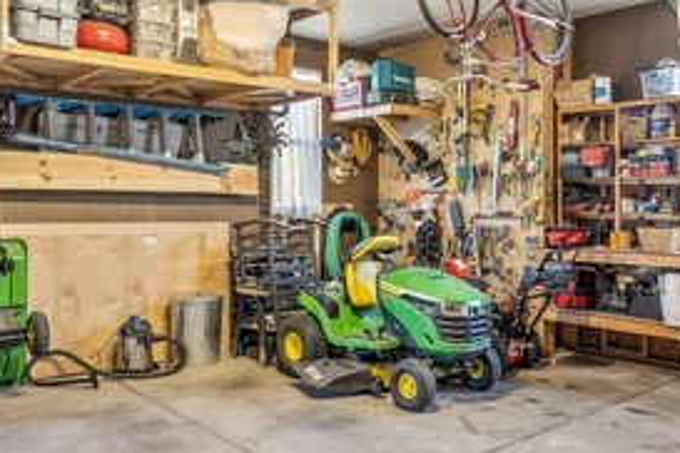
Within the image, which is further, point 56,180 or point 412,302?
point 56,180

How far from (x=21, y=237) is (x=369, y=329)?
2.78m

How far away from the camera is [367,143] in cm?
798

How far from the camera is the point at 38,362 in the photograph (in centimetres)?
578

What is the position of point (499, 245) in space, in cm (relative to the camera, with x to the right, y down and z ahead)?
(159, 18, 672)

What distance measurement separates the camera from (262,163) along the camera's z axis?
276 inches

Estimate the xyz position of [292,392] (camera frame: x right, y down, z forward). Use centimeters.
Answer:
(-32, 121, 519)

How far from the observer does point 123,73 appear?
5.19 meters

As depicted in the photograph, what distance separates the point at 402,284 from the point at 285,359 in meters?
1.29

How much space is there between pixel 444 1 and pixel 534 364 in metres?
3.13

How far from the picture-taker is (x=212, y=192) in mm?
6651

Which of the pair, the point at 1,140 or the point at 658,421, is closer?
the point at 658,421

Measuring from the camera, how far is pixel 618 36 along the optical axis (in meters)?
6.24

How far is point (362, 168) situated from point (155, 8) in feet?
11.5

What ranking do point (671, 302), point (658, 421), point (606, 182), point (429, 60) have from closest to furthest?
point (658, 421) < point (671, 302) < point (606, 182) < point (429, 60)

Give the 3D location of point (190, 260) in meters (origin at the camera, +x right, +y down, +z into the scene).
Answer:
(-1.32, 0.30, 6.50)

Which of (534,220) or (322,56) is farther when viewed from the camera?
(322,56)

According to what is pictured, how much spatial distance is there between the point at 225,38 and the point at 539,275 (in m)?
3.00

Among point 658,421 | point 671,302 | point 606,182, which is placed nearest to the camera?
point 658,421

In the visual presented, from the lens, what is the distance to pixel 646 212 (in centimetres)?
585

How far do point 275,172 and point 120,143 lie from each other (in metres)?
1.61

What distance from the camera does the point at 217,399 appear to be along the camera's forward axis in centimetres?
504

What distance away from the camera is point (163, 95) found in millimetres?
6239
